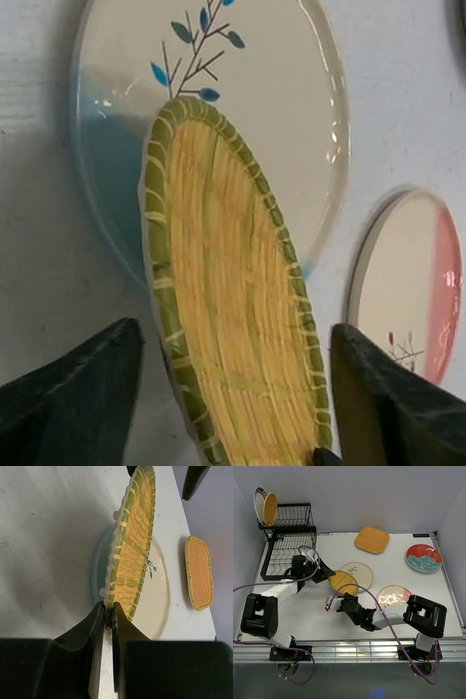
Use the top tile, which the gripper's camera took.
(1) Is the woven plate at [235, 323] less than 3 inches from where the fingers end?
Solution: Yes.
